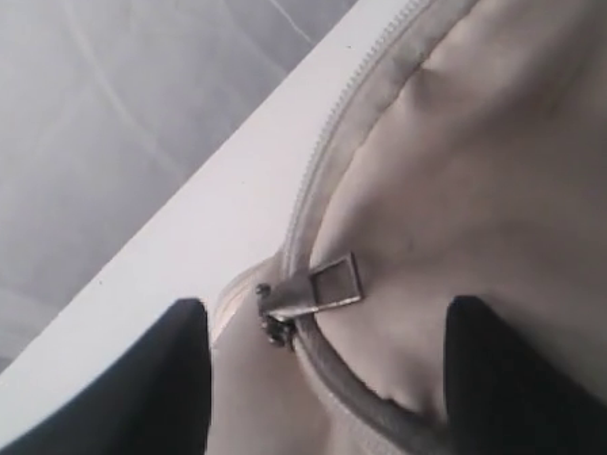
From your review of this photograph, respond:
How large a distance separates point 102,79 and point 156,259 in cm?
14.4

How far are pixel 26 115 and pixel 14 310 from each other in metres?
0.179

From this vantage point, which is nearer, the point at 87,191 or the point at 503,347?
the point at 503,347

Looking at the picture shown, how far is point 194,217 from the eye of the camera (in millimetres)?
455

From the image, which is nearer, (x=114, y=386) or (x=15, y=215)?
(x=114, y=386)

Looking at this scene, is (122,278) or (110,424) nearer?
(110,424)

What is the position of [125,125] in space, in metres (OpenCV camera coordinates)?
(-0.139, -0.080, 0.521)

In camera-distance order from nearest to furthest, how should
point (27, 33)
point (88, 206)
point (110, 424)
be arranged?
point (110, 424) → point (27, 33) → point (88, 206)

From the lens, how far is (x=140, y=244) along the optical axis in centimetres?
47.3

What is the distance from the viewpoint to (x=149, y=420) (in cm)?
8.7

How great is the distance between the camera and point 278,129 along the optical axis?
44.9 centimetres

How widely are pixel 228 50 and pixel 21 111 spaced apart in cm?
16.0

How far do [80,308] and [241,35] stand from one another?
0.238 meters

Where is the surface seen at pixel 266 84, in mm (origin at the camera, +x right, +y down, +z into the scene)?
(-32, -122, 561)

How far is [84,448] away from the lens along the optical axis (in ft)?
0.248

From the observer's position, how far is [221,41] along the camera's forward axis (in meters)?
0.518

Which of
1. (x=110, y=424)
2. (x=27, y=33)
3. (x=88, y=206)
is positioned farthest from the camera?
(x=88, y=206)

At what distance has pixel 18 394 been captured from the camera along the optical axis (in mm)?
473

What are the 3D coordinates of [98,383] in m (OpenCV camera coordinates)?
(-0.027, 0.020, 0.091)

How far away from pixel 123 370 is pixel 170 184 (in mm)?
492

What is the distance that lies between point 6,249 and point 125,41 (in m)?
0.191

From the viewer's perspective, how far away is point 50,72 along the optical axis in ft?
1.541

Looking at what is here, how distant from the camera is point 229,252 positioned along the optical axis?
0.422 meters
